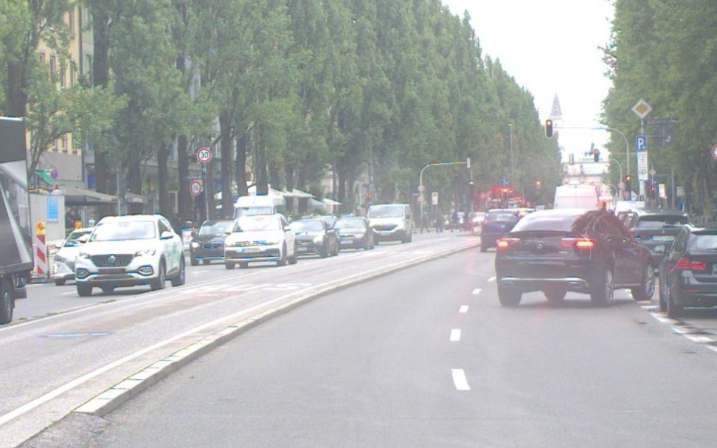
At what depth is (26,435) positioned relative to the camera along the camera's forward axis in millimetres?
16742

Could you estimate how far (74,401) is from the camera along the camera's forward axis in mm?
19883

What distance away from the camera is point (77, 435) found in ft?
55.4

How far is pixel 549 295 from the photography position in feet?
140

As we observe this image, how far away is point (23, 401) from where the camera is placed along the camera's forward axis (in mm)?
20209

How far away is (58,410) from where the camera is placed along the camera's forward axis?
62.4 feet

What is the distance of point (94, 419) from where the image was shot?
18.2 m

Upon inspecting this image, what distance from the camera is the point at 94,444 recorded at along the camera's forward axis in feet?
54.6
